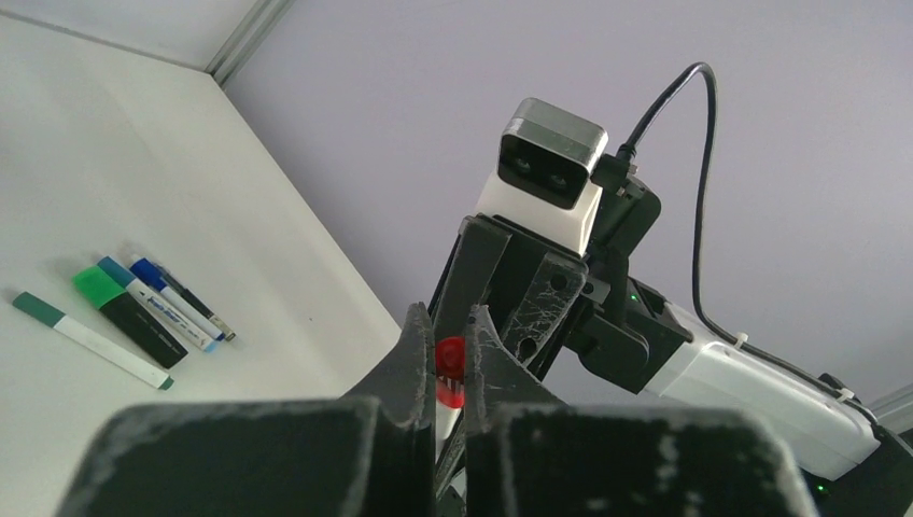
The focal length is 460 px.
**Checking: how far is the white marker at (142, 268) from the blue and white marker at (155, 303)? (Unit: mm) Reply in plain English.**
Estimated: 37 millimeters.

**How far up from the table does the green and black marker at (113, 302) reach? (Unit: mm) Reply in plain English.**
I'd say 15 millimeters.

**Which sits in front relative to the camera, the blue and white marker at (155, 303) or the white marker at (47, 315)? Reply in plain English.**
It's the white marker.

